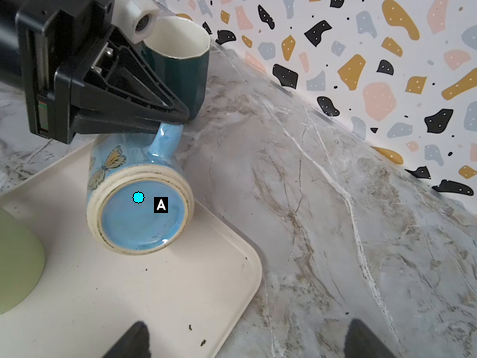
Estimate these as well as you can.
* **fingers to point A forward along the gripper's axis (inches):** 4.6
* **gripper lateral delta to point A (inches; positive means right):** -3.2
